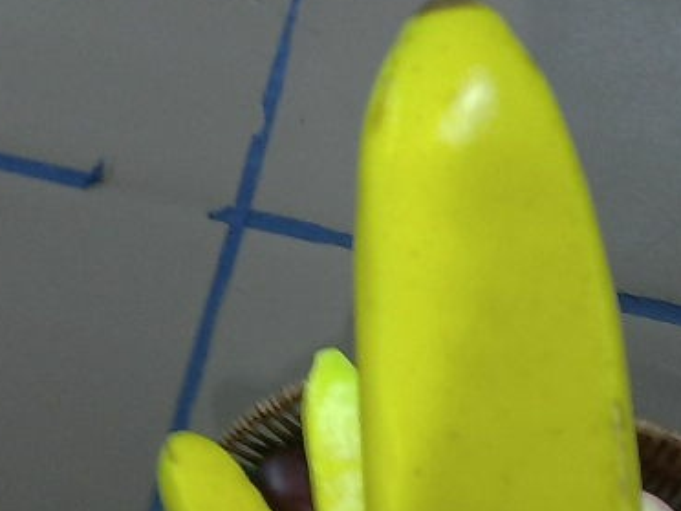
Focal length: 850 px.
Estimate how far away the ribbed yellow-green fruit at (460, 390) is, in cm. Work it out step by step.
Real span ≈ 3.9 cm
Endpoints: (362, 395), (627, 382)
Apparent span = √((627 − 362)² + (395 − 382)²) = 265 px
Distance from the camera = focal length × real span ÷ apparent span = 850 × 3.9 ÷ 265 = 12.5 cm
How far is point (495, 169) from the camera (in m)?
0.118
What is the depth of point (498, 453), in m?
0.117
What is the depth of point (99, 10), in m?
0.483
